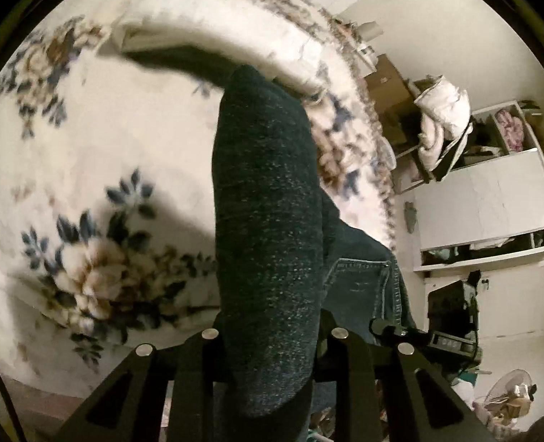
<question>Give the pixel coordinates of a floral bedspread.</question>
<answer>92,162</answer>
